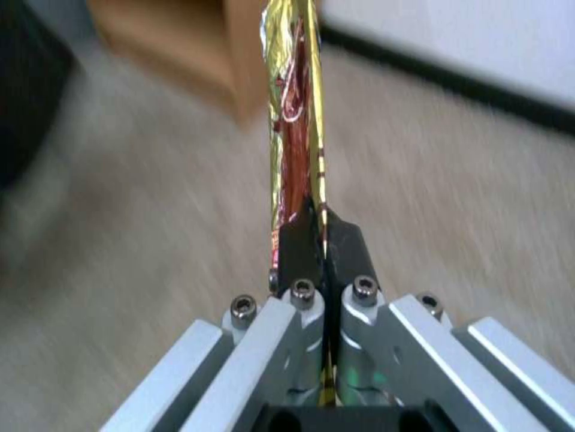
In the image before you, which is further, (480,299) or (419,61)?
(419,61)

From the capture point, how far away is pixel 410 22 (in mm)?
611

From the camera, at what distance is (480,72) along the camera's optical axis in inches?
23.10

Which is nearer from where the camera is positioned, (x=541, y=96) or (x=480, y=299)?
(x=480, y=299)

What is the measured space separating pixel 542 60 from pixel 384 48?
0.290 m

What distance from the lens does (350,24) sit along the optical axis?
682mm

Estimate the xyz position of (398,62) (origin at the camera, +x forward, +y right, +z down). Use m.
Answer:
(0.663, 0.253, -0.266)

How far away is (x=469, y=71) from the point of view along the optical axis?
0.596 meters

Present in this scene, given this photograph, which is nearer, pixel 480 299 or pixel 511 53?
pixel 480 299

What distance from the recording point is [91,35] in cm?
65.9

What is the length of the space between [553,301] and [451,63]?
38.7 centimetres

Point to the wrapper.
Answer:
(296, 114)

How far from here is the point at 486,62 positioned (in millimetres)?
573

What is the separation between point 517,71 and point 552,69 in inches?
1.93

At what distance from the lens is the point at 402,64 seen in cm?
66.0

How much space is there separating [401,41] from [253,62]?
35.9 cm

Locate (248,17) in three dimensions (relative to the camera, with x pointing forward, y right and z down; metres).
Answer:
(0.437, -0.059, -0.226)

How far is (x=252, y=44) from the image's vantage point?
0.463 metres
